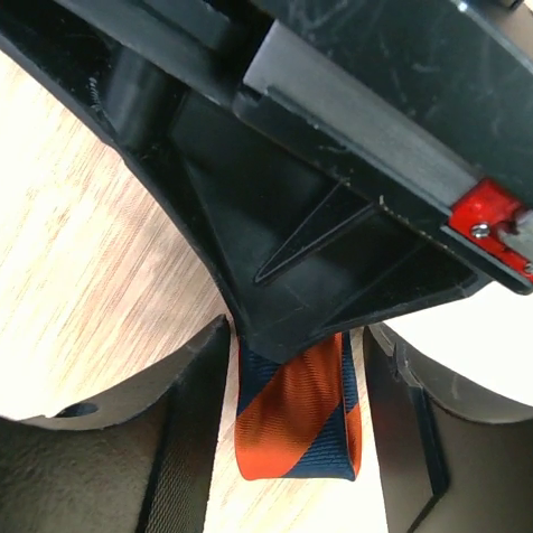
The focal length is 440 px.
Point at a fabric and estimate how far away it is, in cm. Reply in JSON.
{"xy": [299, 430], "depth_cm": 14.1}
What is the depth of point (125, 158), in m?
0.068
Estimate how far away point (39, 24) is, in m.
0.057
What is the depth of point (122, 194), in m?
0.145
